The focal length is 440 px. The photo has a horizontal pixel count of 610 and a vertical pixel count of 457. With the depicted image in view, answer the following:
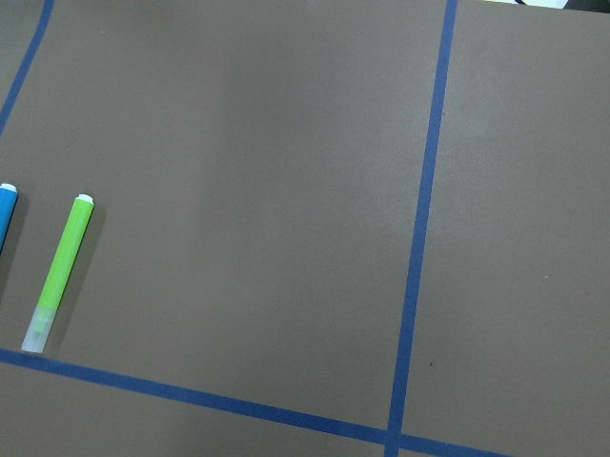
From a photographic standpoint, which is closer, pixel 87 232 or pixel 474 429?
pixel 474 429

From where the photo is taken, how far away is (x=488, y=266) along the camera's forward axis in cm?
35.2

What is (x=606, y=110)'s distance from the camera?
38.5 cm

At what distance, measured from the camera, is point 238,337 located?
34.7 centimetres

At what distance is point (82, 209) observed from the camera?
0.373 m

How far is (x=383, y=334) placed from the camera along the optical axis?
13.43 inches

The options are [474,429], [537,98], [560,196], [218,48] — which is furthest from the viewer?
[218,48]

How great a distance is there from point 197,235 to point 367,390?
18.5cm

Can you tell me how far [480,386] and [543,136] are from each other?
8.60 inches

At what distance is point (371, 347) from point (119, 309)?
205mm

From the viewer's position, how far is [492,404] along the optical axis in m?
0.323

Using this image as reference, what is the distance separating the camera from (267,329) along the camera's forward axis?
0.347 m

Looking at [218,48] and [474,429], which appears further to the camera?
[218,48]

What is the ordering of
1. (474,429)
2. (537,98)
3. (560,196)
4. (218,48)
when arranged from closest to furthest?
(474,429), (560,196), (537,98), (218,48)

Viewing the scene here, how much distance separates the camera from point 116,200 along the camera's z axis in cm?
38.7

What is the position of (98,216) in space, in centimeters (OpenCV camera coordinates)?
(-18.0, -0.9, 38.3)

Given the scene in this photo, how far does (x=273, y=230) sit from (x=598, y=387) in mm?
273

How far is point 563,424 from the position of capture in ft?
1.037

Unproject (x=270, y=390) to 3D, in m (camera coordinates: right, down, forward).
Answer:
(-0.027, 0.125, 0.334)

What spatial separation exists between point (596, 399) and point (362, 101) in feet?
0.987

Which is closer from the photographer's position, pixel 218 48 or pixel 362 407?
pixel 362 407

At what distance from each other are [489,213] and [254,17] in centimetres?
29.3

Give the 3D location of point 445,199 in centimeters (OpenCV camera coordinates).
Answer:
(11.8, -2.3, 37.0)
